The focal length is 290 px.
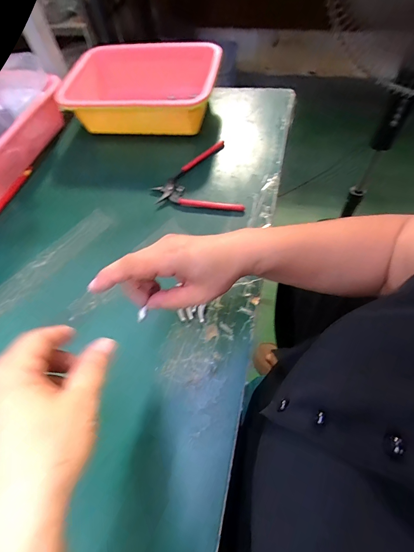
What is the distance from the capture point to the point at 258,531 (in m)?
0.199

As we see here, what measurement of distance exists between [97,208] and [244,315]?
0.284 m

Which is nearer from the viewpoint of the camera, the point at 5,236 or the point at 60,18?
the point at 5,236

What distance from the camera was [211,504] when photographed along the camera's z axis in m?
0.271

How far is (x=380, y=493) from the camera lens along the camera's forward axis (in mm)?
144

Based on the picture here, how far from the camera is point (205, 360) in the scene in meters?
0.332

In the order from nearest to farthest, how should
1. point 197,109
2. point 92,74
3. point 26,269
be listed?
point 26,269 < point 197,109 < point 92,74

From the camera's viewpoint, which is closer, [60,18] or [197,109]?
[197,109]

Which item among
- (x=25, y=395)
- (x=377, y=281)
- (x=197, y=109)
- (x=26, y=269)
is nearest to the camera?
(x=25, y=395)

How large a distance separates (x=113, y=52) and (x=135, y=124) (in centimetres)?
17.0

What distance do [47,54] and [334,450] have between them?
0.702 m

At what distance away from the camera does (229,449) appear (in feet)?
0.943

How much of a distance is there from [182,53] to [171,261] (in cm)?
47.6

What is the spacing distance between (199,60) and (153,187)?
253 mm

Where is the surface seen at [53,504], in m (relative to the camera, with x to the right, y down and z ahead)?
(-0.074, 0.110, 0.141)

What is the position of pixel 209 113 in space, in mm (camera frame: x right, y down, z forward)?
(4, -281, 506)

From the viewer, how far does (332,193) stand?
51.19 inches

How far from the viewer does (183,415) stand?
1.015 feet

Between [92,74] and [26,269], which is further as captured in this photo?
[92,74]

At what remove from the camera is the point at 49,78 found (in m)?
0.508

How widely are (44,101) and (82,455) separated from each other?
1.793ft

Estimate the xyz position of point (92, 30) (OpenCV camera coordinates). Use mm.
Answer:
(-524, -1126, 1345)

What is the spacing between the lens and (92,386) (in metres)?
0.186
